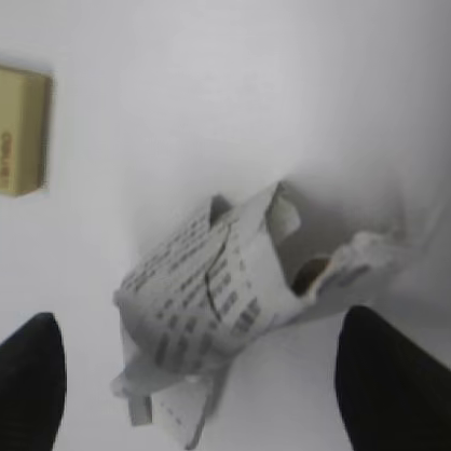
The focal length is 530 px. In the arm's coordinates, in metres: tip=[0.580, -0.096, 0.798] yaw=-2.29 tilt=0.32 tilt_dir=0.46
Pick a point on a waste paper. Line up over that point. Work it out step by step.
Waste paper: at (232, 290)
Where the gripper would land: (201, 350)
Error right in the image ≈ 0.010 m
Error up in the image ≈ 0.021 m
Image right, in the arm's axes = (cos(yaw), sin(yaw)) = (cos(-2.29), sin(-2.29)) = (-0.659, -0.752)
Image up, in the arm's axes = (-sin(yaw), cos(yaw)) = (0.752, -0.659)
Move = error right × image right + error up × image up = 0.010 × (-0.659, -0.752) + 0.021 × (0.752, -0.659) = (0.009, -0.021) m
New position = tip + move = (0.580, -0.096) + (0.009, -0.021) = (0.589, -0.117) m
Length of the move = √(0.009² + (-0.021)²) = 0.023 m
Lined up before moving (within 0.02 m)? 0.023 ≥ 0.02, so no
